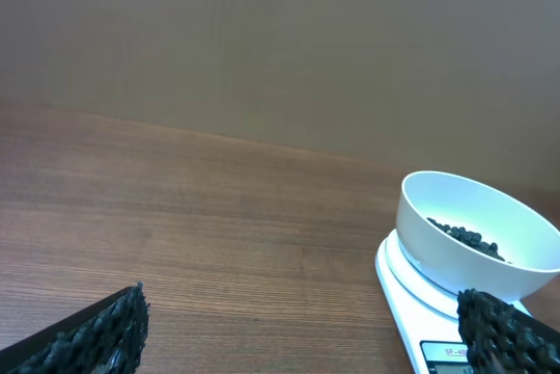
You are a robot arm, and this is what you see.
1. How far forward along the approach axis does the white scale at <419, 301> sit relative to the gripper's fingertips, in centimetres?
16.7 cm
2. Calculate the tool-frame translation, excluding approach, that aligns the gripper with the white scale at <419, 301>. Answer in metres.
Right by 0.102 m, then down by 0.163 m
